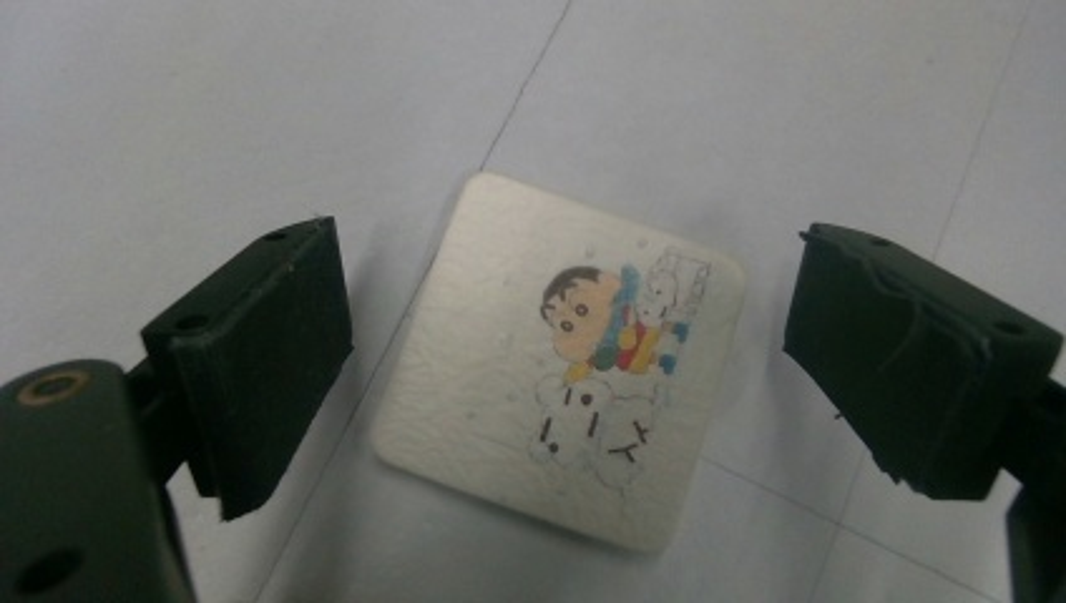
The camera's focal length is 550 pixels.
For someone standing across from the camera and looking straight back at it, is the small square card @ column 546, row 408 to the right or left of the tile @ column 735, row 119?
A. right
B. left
A.
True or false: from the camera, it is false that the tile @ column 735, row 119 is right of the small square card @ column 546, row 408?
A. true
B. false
B.
